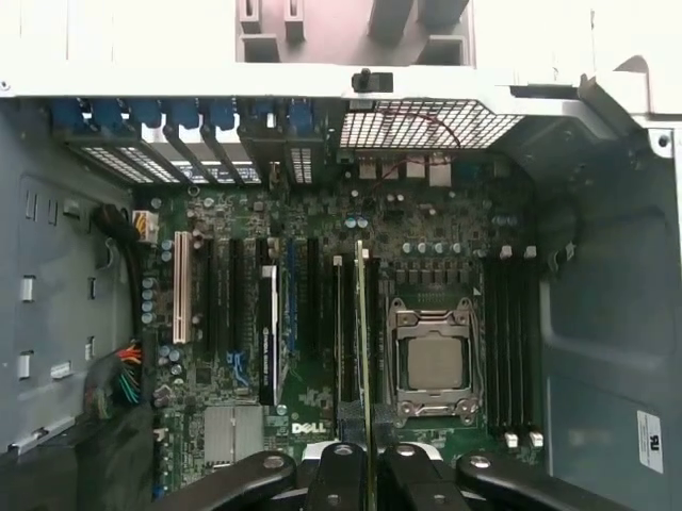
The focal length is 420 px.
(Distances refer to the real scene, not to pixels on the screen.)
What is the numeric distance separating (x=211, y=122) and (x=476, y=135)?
0.572ft

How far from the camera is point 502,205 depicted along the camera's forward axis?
13.91 inches

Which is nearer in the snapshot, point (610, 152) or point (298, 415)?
point (610, 152)

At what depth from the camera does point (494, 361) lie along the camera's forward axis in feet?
1.125

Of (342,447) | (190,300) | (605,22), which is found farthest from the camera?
(605,22)

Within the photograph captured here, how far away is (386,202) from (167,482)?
0.917 feet

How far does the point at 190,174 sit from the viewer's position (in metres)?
0.307

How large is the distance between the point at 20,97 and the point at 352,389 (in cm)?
27.2

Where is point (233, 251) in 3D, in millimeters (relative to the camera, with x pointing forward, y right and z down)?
(331, -83, -8)

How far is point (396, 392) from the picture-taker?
33.4 cm

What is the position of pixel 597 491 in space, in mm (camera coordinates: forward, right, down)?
(279, 173, 154)

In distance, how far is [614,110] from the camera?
0.211 meters

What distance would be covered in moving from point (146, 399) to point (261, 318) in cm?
12.0

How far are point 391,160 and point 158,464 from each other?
29.8 centimetres

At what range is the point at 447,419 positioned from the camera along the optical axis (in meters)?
0.338

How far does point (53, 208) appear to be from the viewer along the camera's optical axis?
9.18 inches

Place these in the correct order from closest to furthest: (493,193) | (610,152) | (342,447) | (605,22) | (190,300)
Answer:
1. (342,447)
2. (610,152)
3. (190,300)
4. (493,193)
5. (605,22)

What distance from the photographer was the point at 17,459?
19.6cm

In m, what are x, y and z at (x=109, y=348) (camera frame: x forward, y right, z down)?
(0.294, -0.161, 0.061)

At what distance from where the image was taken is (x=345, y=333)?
1.102 ft

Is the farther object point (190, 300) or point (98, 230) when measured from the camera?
point (190, 300)

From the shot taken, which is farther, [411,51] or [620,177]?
[411,51]

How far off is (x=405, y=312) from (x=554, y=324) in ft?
0.393
